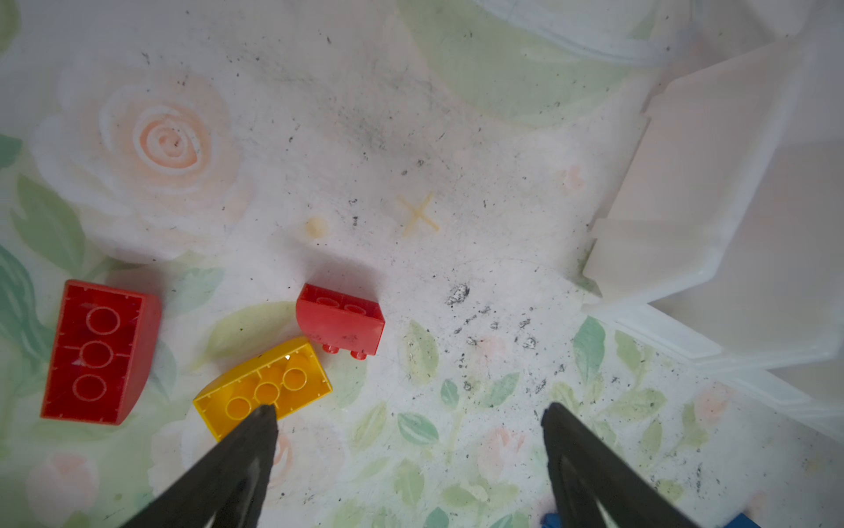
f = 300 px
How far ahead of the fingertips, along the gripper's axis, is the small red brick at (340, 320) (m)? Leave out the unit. 0.062
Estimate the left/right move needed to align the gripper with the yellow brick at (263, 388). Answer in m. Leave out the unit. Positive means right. -0.082
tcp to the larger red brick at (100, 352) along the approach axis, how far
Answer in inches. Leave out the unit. 1.8
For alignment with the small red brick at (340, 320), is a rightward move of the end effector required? nope
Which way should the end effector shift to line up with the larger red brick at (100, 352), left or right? left
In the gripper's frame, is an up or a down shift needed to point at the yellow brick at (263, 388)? down
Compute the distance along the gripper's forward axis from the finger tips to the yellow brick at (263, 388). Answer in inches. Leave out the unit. 2.0
